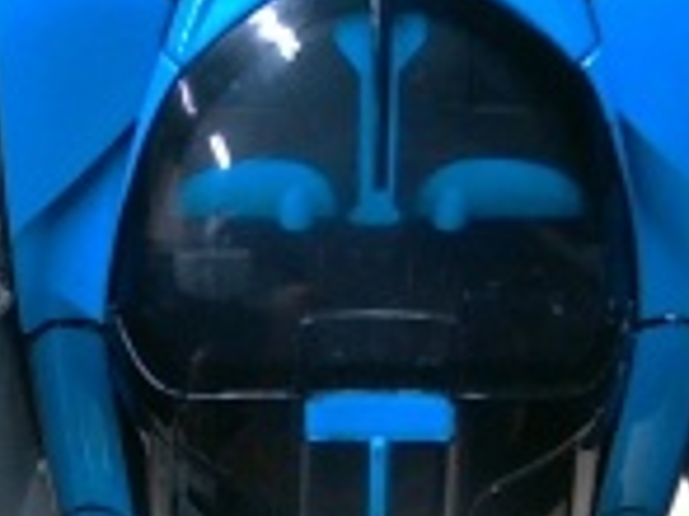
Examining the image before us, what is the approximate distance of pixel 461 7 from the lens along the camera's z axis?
0.065 metres

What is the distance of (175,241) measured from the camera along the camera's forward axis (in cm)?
6.9

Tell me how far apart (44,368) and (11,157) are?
1.7cm

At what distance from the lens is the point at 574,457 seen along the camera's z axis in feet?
0.255

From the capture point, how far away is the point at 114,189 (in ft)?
0.226

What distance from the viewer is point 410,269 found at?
0.231ft

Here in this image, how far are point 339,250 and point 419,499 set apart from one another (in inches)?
0.77

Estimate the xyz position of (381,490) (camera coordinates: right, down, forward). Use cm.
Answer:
(0.3, 1.7, 7.3)

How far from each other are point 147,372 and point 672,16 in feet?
0.140

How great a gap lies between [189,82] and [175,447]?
0.027m

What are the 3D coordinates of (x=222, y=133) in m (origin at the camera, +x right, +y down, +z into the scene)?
(-0.008, -0.008, 0.067)

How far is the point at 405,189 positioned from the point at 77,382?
0.028 m

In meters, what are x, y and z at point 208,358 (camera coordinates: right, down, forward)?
(-0.010, 0.007, 0.071)

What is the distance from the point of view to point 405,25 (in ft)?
0.213

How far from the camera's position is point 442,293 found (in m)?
0.071

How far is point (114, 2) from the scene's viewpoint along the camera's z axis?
6.5cm

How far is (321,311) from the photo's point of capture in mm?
70

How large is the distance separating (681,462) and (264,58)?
46 millimetres
